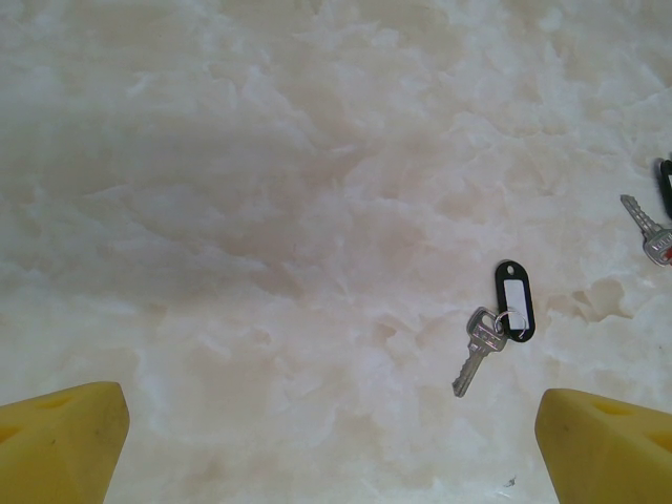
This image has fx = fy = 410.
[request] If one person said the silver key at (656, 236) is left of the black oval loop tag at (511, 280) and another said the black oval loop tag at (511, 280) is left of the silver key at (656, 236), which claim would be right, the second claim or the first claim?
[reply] The second claim
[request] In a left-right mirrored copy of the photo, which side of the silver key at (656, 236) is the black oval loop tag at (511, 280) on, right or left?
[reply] Right
